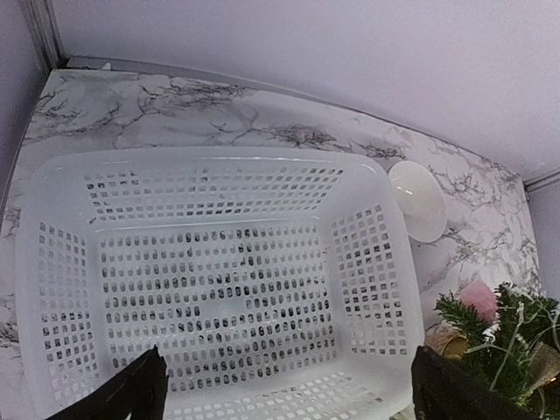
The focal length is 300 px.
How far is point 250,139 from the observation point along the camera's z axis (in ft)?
1.24

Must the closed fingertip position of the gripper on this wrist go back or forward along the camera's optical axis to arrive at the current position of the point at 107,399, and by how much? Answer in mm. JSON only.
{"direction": "back", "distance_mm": 34}

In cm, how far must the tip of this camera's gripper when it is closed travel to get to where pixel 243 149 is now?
19.5

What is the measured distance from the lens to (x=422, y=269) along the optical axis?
1.389ft

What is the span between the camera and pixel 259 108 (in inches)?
15.62

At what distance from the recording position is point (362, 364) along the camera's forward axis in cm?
30.7

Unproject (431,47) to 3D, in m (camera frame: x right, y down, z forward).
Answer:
(0.204, -0.235, 0.332)

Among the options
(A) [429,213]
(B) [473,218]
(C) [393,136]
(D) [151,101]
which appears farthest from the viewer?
(B) [473,218]

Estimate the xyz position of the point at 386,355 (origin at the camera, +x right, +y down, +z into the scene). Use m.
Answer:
(0.109, 0.152, 0.284)

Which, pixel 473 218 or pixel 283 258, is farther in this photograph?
pixel 473 218

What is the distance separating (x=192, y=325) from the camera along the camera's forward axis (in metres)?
0.28

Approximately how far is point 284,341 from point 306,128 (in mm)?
290

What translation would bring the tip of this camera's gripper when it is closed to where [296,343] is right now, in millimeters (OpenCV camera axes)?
(11, 93, 226)

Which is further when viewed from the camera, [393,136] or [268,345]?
[393,136]

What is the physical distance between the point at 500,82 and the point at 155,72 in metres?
0.54

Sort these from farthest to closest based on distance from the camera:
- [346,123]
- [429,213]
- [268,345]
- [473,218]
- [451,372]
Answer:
[473,218], [346,123], [429,213], [268,345], [451,372]

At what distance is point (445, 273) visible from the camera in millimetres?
442

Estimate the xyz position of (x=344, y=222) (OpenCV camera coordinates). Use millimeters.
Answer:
(69, 8, 344)

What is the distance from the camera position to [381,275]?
30.0cm

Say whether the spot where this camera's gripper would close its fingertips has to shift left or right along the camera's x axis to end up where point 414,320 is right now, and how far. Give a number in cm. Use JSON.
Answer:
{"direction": "right", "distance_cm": 13.0}

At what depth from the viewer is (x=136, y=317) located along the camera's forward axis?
0.873 feet

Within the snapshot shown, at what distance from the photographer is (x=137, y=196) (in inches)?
9.94

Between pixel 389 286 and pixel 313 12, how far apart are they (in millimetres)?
329

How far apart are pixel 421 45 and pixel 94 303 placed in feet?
1.67

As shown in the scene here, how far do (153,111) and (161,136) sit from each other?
0.135ft

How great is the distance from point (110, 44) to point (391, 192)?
417 mm

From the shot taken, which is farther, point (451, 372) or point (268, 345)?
point (268, 345)
